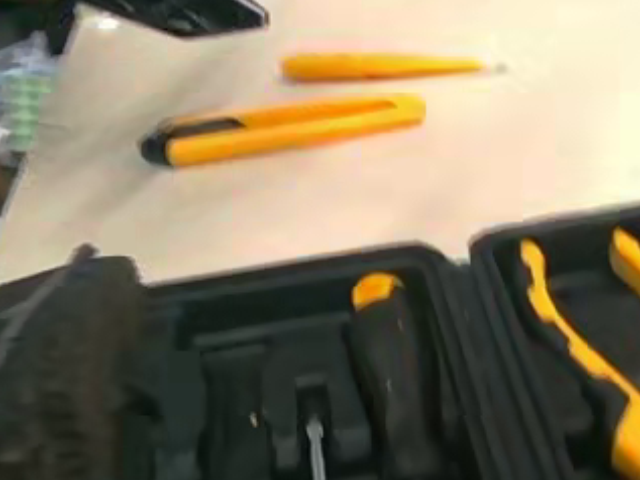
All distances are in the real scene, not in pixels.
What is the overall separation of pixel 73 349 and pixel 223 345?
20.5 centimetres

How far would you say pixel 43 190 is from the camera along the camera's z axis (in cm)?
38.7

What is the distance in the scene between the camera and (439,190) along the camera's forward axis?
35.0 centimetres

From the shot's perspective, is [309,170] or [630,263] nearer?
[630,263]

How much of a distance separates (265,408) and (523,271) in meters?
0.097

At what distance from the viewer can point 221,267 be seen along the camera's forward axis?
327 millimetres

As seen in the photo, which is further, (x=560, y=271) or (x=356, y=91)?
(x=356, y=91)

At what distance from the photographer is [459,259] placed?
31.5 centimetres

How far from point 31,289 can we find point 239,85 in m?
0.380

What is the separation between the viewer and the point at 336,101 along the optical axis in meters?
0.393

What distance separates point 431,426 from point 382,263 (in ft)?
0.219

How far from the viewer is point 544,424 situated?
0.223 meters

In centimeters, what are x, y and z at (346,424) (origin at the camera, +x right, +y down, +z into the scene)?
(0.8, 5.6, 24.2)

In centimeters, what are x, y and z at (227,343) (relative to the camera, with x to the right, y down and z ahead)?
(-3.3, 3.6, 28.1)

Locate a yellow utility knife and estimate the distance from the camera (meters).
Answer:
(283, 128), 0.383 meters

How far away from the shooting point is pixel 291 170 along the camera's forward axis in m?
0.375

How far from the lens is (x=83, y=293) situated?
0.278 ft

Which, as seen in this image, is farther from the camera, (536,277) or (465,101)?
(465,101)
